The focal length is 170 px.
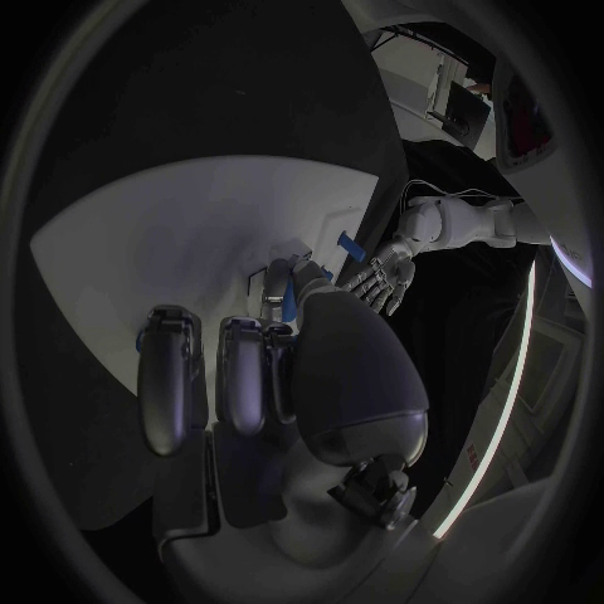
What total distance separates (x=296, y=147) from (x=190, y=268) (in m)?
0.10

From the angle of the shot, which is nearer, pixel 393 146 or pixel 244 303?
pixel 244 303

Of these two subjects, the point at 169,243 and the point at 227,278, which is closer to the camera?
the point at 169,243

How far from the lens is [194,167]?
0.06 m

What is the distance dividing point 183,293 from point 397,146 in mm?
413

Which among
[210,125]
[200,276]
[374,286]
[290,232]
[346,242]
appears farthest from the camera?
[374,286]

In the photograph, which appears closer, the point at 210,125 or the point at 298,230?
the point at 210,125

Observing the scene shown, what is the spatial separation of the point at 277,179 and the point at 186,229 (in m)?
0.07

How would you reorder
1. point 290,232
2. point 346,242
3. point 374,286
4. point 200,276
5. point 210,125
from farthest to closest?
point 374,286, point 346,242, point 290,232, point 200,276, point 210,125

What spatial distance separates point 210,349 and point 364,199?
0.925ft

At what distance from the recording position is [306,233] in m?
0.17

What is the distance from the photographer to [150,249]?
0.209 feet

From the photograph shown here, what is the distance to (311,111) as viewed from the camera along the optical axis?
9.1 cm

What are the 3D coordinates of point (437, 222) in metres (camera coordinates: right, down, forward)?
(0.324, -0.148, 0.299)

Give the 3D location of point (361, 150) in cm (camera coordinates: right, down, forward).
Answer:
(7.9, -14.8, 16.9)

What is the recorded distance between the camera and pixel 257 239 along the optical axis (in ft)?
0.41

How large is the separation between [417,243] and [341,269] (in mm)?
185

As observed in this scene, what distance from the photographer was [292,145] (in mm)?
98

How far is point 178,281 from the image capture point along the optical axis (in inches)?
3.39

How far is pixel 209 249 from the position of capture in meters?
0.09

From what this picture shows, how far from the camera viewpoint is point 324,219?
0.19m

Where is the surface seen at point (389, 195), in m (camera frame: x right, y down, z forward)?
(0.253, -0.234, 0.395)

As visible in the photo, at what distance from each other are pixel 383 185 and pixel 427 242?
0.14m
